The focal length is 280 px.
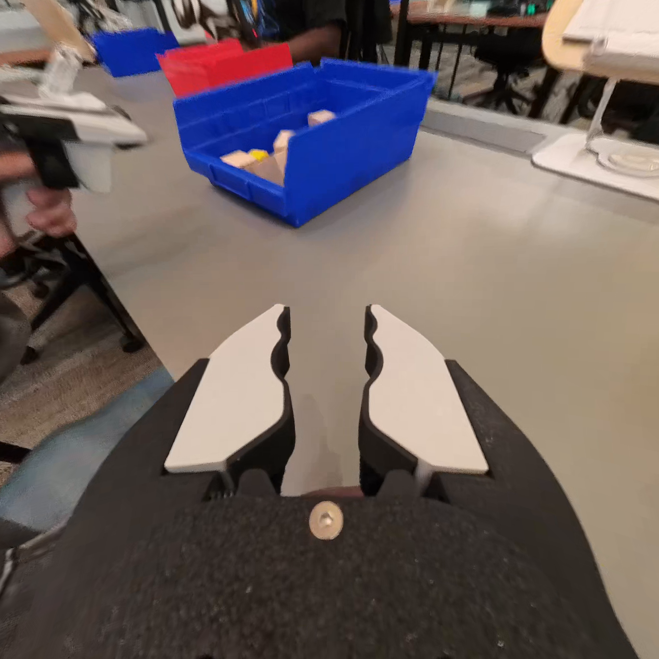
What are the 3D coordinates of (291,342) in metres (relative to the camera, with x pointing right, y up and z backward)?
(-0.032, -0.011, -0.236)

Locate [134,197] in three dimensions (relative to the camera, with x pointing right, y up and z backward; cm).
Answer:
(-28.6, 19.3, -40.4)

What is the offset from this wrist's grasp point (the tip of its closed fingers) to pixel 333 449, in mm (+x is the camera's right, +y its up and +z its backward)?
(3, -89, -38)

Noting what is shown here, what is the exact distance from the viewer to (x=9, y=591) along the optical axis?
184mm

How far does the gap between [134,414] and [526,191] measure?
55.4cm

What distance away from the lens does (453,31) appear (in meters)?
2.09

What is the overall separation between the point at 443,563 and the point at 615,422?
22.5 centimetres

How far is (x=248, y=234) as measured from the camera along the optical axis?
0.34 meters

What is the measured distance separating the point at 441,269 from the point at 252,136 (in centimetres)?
36.5

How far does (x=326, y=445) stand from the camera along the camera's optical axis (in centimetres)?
18.3

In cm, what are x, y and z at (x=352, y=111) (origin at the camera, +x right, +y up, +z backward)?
(2.4, 23.1, -29.3)

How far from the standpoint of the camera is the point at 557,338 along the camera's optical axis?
22.8 cm

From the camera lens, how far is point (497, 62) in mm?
2164

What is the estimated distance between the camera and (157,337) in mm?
244

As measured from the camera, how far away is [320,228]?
13.30 inches

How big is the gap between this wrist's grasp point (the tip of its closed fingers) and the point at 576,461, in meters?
0.18

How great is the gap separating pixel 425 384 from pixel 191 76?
947 mm

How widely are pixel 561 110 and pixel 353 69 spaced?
2647 mm

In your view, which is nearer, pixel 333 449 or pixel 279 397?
pixel 279 397

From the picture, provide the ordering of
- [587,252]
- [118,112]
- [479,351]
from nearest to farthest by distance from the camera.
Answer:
1. [479,351]
2. [587,252]
3. [118,112]

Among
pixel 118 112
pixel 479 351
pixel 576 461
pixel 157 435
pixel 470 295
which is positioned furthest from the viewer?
pixel 118 112

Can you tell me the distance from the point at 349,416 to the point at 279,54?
3.213 ft

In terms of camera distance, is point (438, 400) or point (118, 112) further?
point (118, 112)

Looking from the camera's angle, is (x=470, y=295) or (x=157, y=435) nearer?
(x=157, y=435)

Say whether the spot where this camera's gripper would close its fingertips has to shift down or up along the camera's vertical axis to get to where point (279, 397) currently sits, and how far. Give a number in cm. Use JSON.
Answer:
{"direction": "down", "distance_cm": 2.9}

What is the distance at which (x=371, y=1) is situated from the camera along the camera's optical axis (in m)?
1.07

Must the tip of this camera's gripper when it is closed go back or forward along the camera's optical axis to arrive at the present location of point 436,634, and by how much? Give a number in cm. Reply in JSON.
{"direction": "back", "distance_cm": 10.5}
